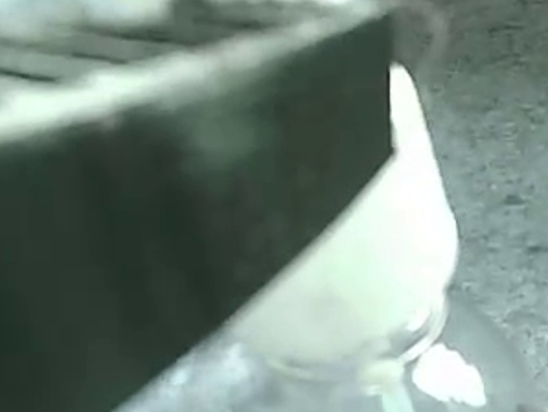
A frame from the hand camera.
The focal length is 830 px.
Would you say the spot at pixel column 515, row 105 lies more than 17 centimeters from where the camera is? yes
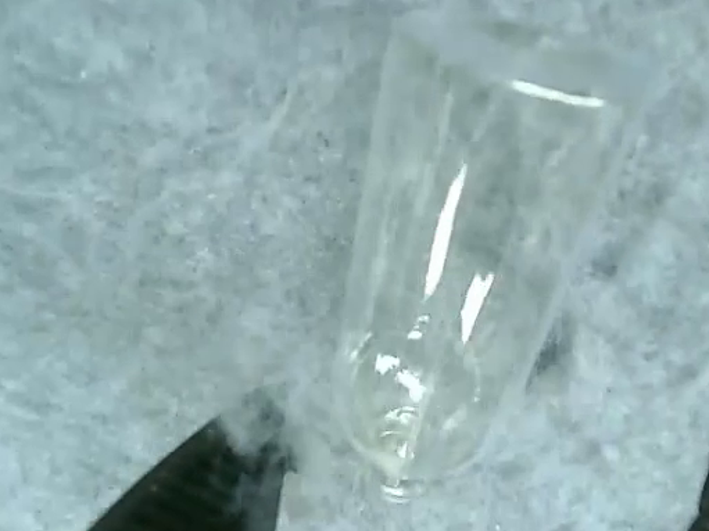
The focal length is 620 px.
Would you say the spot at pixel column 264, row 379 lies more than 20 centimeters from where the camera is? no
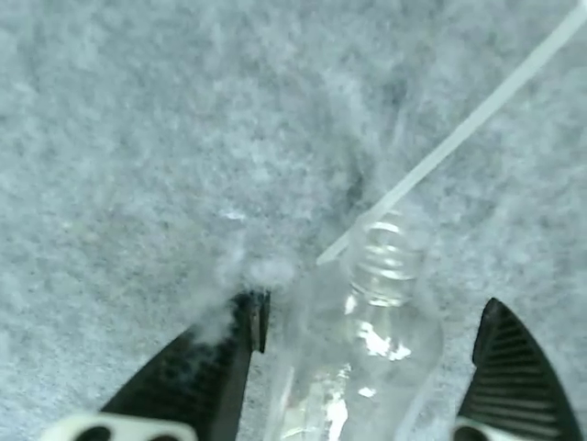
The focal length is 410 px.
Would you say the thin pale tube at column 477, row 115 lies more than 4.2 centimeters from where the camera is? yes
